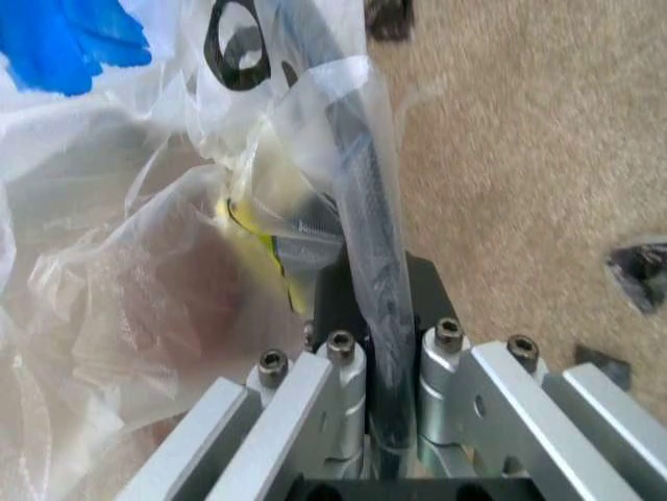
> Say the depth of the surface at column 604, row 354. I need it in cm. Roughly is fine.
28
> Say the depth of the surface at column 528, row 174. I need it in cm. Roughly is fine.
33
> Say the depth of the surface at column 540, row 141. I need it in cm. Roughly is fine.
33
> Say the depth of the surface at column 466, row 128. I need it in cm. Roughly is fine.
35
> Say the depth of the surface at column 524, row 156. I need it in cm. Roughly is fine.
33
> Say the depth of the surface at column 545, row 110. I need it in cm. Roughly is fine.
33
